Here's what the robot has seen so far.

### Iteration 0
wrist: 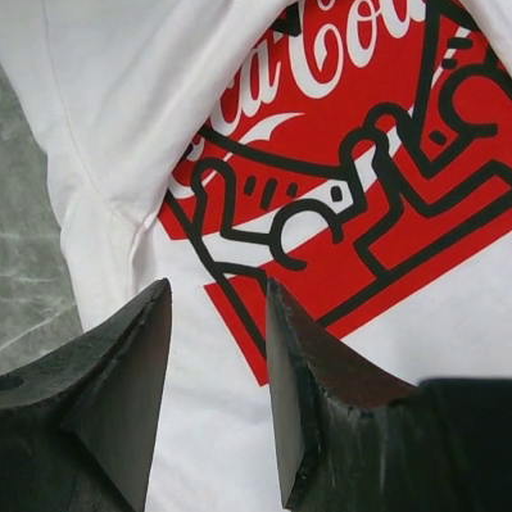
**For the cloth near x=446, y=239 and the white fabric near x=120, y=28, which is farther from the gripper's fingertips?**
white fabric


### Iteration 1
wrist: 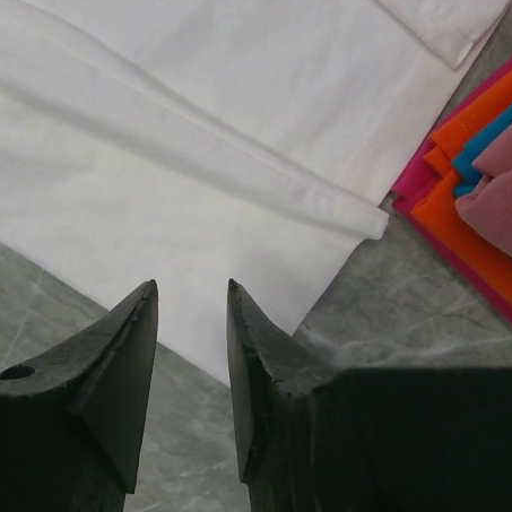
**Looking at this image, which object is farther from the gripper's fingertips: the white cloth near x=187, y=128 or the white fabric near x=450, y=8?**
white fabric

